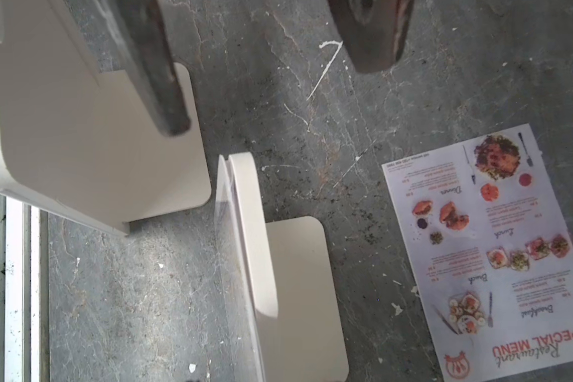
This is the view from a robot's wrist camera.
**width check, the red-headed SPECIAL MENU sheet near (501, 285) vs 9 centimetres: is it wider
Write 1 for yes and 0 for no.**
1

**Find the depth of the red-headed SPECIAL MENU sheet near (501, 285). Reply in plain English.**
About 30.2 centimetres.

